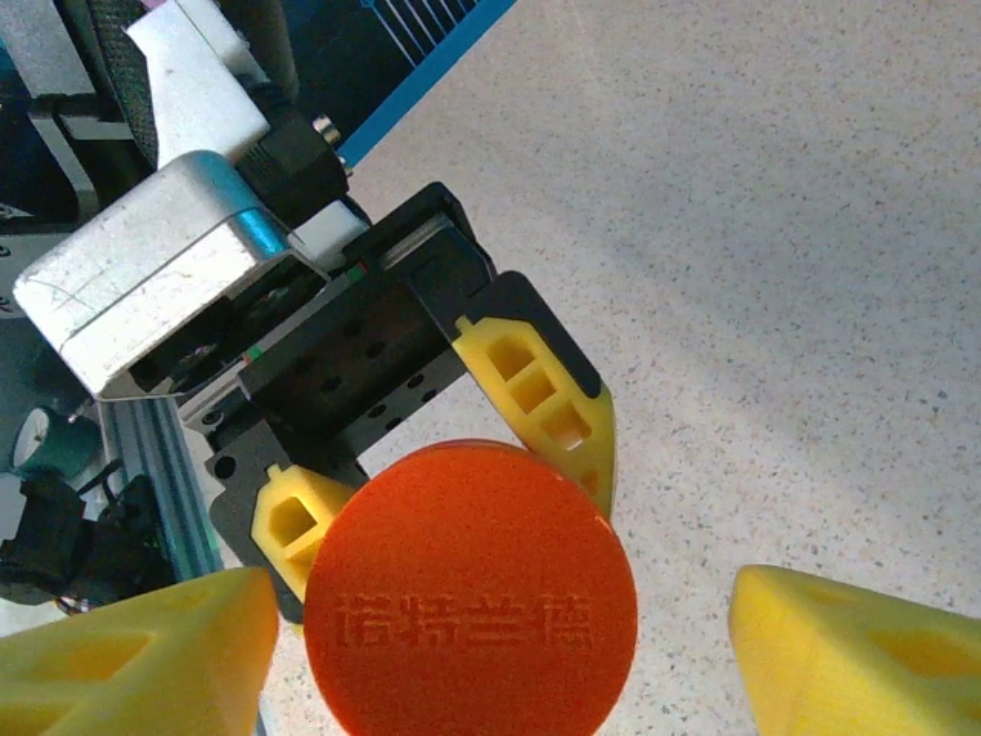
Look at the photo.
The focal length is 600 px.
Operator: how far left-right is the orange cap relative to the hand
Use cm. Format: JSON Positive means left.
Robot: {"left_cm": 0.4}
